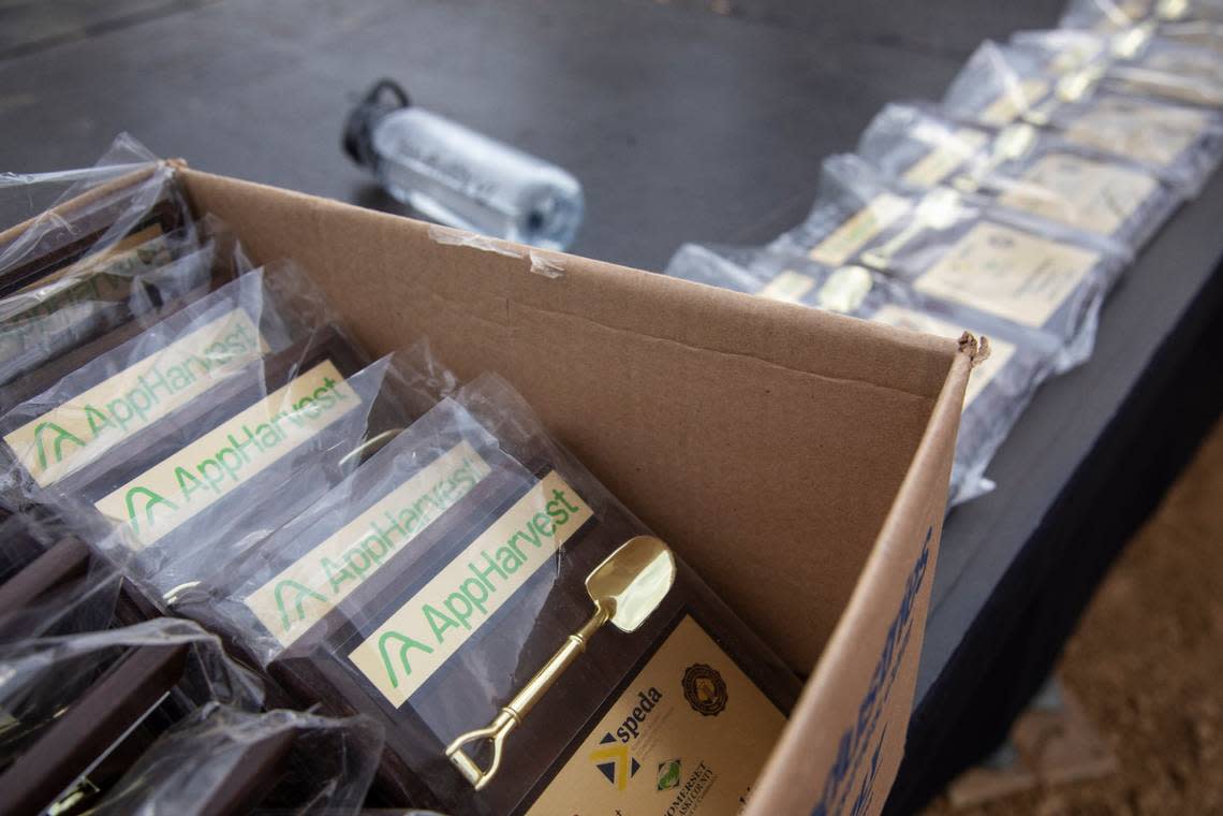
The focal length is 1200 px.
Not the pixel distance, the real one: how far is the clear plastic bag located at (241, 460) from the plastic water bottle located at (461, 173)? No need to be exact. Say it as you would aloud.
Forty-three centimetres
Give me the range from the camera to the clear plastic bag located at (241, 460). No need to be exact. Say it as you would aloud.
Sixty-five centimetres
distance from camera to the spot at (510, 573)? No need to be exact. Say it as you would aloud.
Sixty-two centimetres
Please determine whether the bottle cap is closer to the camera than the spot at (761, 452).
No
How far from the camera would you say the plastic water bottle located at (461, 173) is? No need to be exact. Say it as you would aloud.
One hundred one centimetres
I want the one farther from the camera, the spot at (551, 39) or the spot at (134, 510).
The spot at (551, 39)
